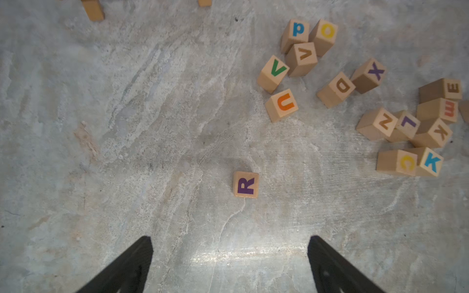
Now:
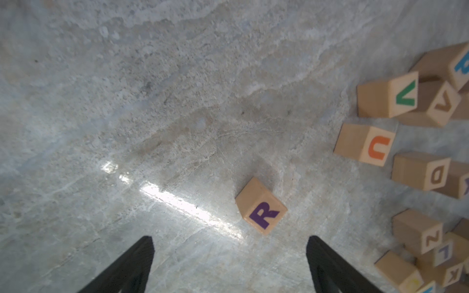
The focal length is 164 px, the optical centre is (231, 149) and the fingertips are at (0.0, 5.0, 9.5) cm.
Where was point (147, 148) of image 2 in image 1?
[167, 196]
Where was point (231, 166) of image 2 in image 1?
[217, 174]
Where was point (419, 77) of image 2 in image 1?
[281, 52]
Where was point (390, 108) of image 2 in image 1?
[274, 81]
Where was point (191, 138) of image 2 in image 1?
[185, 175]
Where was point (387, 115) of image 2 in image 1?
[276, 84]
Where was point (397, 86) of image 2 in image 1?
[267, 69]
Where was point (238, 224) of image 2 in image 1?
[246, 207]
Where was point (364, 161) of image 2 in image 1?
[285, 115]
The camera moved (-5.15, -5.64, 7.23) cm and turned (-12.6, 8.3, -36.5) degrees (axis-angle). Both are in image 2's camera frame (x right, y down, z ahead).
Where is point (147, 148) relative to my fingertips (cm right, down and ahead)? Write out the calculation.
In image 1: (167, 196)
Lens distortion: small, but non-square pixels can throw off triangulation
Estimated depth ≈ 13.3 cm
Right of the camera = (x - centre x) × depth / focal length = (147 - 231) × 13.3 / 164 = -6.8 cm
Down from the camera = (y - centre y) × depth / focal length = (148 - 149) × 13.3 / 164 = -0.1 cm
Offset = (right, down, depth) - fingertips = (-6.8, -0.1, 13.3) - (0.0, 5.0, 9.5) = (-6.8, -5.1, 3.8) cm
Would closing now pinch that exact spot? no
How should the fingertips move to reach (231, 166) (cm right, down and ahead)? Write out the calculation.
In image 1: (217, 174)
Lens distortion: small
Without the rotation = (217, 174) rotated by (12.6, -8.3, 36.5) degrees = (193, 119)
Disparity in y = 119 - 166 = -47 px
Pixels from centre = 119 - 149 = -30 px
Depth = (focal length × move down - pixels from centre × move ahead) / disparity = (164 × (-5.64) - (-30) × 7.23) / (-47) = (-924.96 - (-216.9)) / (-47) = -708.06 / (-47) = 15.1 cm
Right of the camera = (x - centre x) × depth / focal length = (231 - 231) × 15.1 / 164 = 0.0 cm
Down from the camera = (y - centre y) × depth / focal length = (166 - 149) × 15.1 / 164 = 1.6 cm
Offset = (right, down, depth) - fingertips = (0.0, 1.6, 15.1) - (0.0, 5.0, 9.5) = (0.0, -3.4, 5.6) cm
Would closing now pinch that exact spot? no
